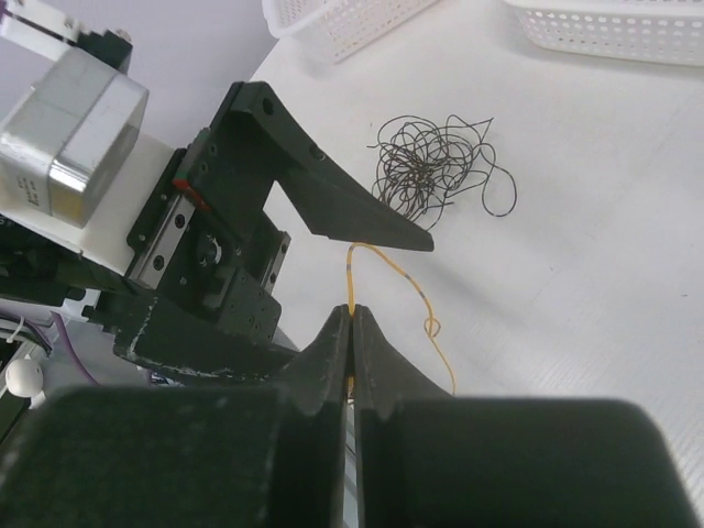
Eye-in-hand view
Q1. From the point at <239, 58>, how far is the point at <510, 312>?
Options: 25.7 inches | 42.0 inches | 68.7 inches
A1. 25.7 inches

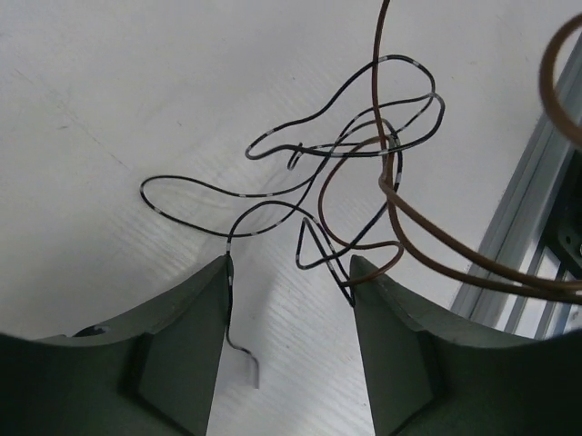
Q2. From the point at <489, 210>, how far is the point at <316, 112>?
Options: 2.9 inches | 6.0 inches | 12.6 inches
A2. 6.0 inches

